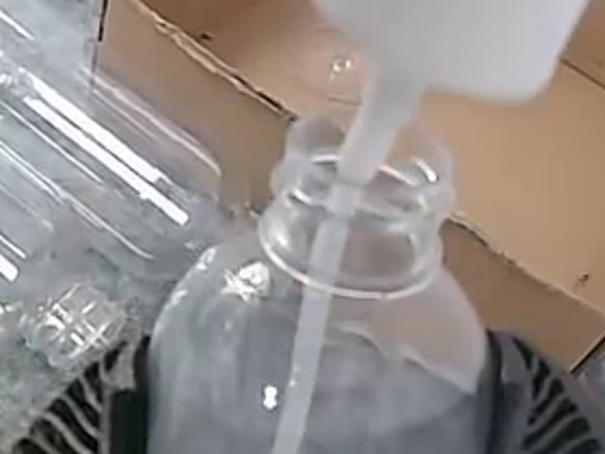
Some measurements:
[request] Quick one: depth of point [310, 275]?
[reply] Approx. 11.4 centimetres.
[request] Measure point [301, 111] to point [273, 323], straight line.
[reply] Approx. 20.5 centimetres.
[request] How far does the camera sit from point [137, 271]?
[reply] Approx. 26.4 centimetres.
[request] Guess how far point [301, 111] is from the lens.
[reply] Approx. 31.4 centimetres.
[request] Report the depth value at point [266, 9].
[reply] Approx. 33.7 centimetres.
[request] Distance between point [541, 100] and point [310, 275] please
[reply] Approx. 25.5 centimetres.
[request] Identify whichever of point [541, 100] and point [273, 323] lies farther from the camera.
[reply] Point [541, 100].
[request] What's the depth of point [65, 448] in this frame?
[reply] Approx. 11.0 centimetres.
